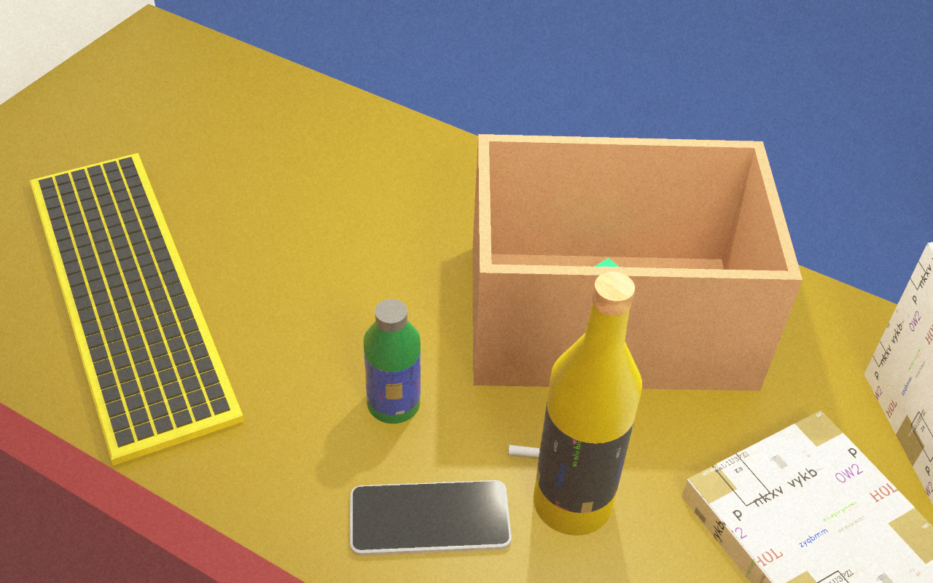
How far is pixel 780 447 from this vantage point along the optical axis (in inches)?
41.33

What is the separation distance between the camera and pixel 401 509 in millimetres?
1016

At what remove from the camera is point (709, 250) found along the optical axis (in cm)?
125.0

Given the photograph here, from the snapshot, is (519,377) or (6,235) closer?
(519,377)

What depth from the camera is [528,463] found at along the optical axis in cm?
106.6

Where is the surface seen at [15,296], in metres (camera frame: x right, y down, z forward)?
(-0.494, 0.005, 1.191)

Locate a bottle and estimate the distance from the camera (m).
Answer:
(589, 417), 0.878 m

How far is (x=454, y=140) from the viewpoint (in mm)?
1395

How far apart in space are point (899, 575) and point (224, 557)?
691 mm

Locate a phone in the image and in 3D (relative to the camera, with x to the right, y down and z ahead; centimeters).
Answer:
[429, 517], at (-3.4, 21.1, 101.1)

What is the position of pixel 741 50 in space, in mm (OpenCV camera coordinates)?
(706, -619, 2791)

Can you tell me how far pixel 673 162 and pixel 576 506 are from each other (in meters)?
0.39

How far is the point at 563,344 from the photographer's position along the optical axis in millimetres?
1079

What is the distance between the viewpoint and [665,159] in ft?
3.77

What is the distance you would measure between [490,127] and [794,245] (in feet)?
2.44

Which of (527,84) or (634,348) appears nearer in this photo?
(634,348)

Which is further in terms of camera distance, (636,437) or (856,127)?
(856,127)

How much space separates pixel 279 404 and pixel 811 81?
2024 mm

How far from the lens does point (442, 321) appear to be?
3.892 ft
